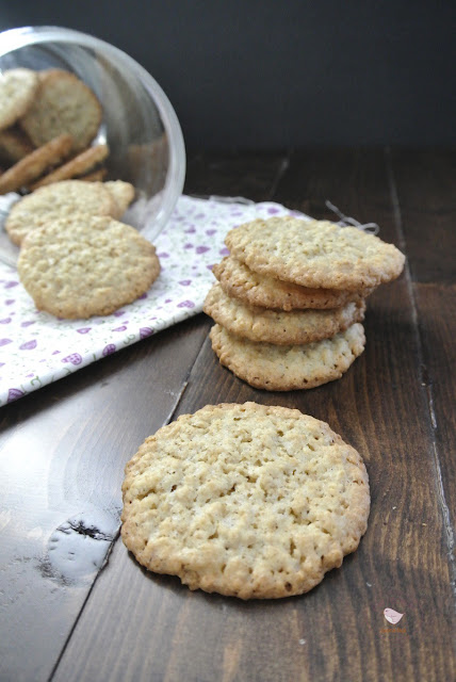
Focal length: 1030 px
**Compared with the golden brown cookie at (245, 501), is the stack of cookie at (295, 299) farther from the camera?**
Yes.

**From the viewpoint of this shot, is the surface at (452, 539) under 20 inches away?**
Yes.

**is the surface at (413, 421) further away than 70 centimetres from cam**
No.

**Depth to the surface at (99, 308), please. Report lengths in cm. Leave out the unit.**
44.0

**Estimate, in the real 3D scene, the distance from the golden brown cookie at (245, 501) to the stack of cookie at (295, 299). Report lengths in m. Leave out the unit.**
0.089

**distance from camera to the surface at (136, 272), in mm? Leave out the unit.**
453

